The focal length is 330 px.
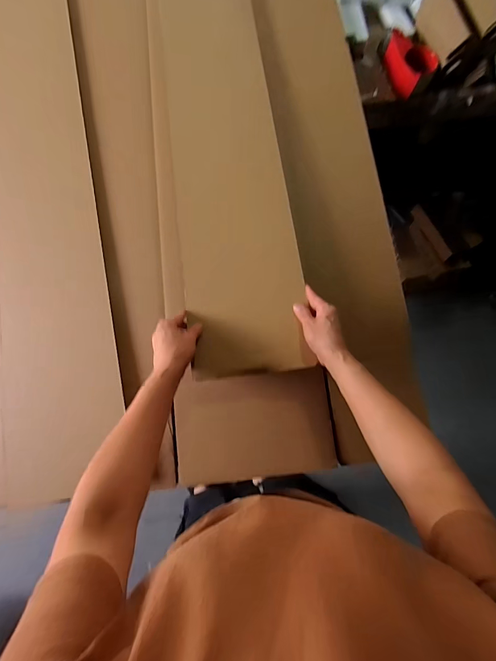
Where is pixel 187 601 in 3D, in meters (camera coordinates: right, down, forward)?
(-0.039, 0.175, 0.217)

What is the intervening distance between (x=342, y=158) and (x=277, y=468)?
614mm

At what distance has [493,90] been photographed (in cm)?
79.6

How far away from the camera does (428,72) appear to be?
2.560ft

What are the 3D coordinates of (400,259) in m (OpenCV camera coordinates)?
(0.567, -0.263, 1.243)

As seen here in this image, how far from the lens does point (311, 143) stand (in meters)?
0.68

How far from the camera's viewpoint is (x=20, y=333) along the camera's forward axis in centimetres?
70.4

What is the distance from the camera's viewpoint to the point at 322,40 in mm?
730

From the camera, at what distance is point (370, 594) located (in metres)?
0.21

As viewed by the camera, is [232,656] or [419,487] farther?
[419,487]

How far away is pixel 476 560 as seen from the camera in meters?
0.26

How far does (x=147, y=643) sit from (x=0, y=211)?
2.884 ft

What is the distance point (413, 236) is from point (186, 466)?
108.5cm

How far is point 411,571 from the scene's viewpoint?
0.23 m

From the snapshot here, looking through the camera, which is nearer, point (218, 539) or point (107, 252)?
point (218, 539)

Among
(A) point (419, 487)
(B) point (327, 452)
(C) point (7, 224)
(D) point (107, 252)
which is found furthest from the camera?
(C) point (7, 224)

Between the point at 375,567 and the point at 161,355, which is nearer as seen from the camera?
the point at 375,567

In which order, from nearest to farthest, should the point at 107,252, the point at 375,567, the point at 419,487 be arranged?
the point at 375,567
the point at 419,487
the point at 107,252

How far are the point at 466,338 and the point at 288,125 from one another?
1378 millimetres

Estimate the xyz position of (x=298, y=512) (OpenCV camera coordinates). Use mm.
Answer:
(46, 168, 309)

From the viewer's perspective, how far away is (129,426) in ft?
1.32

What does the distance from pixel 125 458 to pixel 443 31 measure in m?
1.04

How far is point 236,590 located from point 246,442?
0.39 m
